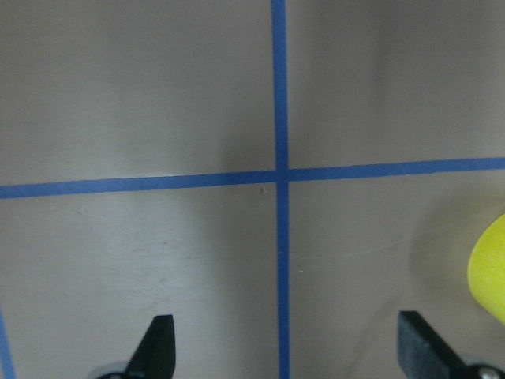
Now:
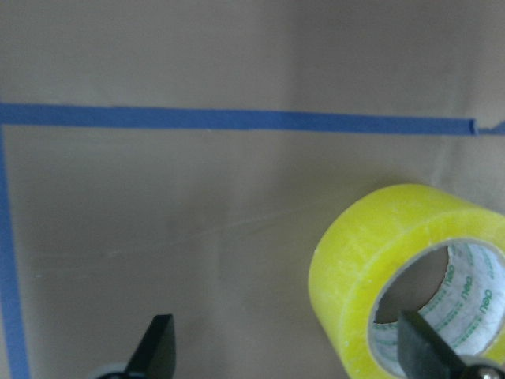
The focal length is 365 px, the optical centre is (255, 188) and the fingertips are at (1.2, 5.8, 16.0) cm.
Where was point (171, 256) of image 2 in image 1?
[380, 255]
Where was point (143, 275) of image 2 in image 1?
[363, 268]
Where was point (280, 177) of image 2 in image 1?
[450, 201]
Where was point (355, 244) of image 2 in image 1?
out of view
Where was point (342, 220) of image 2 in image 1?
[494, 228]
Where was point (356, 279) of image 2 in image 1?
out of view
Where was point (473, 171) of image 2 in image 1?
out of view
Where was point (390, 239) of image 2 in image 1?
out of view
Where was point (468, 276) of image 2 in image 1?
out of view
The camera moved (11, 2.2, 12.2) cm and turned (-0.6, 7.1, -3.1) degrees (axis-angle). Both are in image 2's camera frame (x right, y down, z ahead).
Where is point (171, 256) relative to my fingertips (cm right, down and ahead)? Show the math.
Same point in image 1: (380, 255)
Lens distortion: small
With the camera's turn undone = (380, 255) rotated by (0.6, -7.1, 3.1) degrees = (328, 254)
Disparity in x = 328 − 171 = 157 px
Pixels from centre = 328 − 255 = 73 px
Depth = (focal length × move right − pixels from centre × move ahead) ÷ disparity = (365 × 11 − 73 × 12.2) ÷ 157 = (4015 − 890.6) ÷ 157 = 3124.4 ÷ 157 = 19.9 cm
Right of the camera = (x − centre x) × depth ÷ focal length = (171 − 255) × 19.9 ÷ 365 = -4.6 cm
Down from the camera = (y − centre y) × depth ÷ focal length = (256 − 188) × 19.9 ÷ 365 = 3.7 cm
From the fingertips = (right, down, depth) − fingertips = (-4.6, 3.7, 19.9) − (1.2, 5.8, 16.0) = (-5.8, -2.1, 3.9) cm
Between the fingers? no
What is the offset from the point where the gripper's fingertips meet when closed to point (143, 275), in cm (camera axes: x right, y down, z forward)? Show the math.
Same point in image 1: (363, 268)
Lens distortion: small
With the camera's turn undone = (363, 268) rotated by (0.6, -7.1, 3.1) degrees = (311, 266)
Disparity in x = 311 − 143 = 168 px
Pixels from centre = 311 − 255 = 56 px
Depth = (focal length × move right − pixels from centre × move ahead) ÷ disparity = (365 × 11 − 56 × 12.2) ÷ 168 = (4015 − 683.2) ÷ 168 = 3331.8 ÷ 168 = 19.8 cm
Right of the camera = (x − centre x) × depth ÷ focal length = (143 − 255) × 19.8 ÷ 365 = -6.1 cm
Down from the camera = (y − centre y) × depth ÷ focal length = (275 − 188) × 19.8 ÷ 365 = 4.7 cm
From the fingertips = (right, down, depth) − fingertips = (-6.1, 4.7, 19.8) − (1.2, 5.8, 16.0) = (-7.3, -1.1, 3.8) cm
Between the fingers? no
